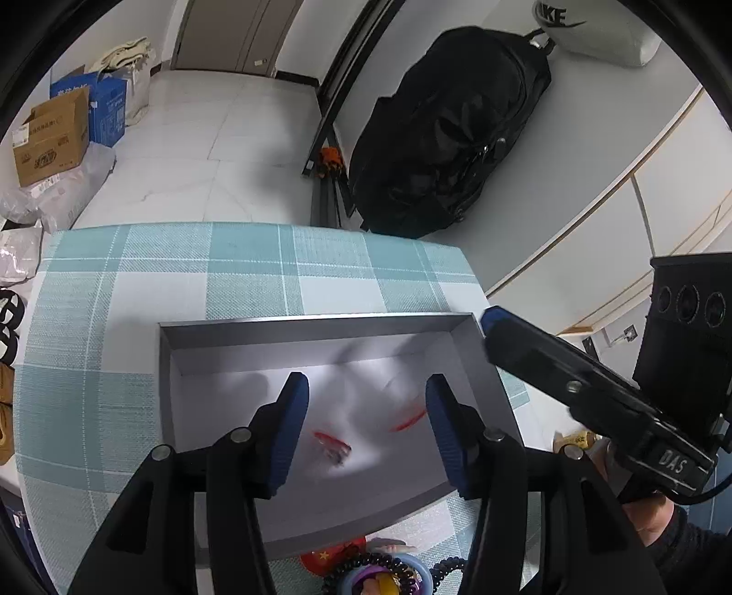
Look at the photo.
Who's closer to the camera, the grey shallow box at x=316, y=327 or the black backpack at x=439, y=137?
the grey shallow box
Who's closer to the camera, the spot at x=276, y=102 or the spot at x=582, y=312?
the spot at x=582, y=312
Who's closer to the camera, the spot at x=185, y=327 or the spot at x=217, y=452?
the spot at x=217, y=452
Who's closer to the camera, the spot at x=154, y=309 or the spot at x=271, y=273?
the spot at x=154, y=309
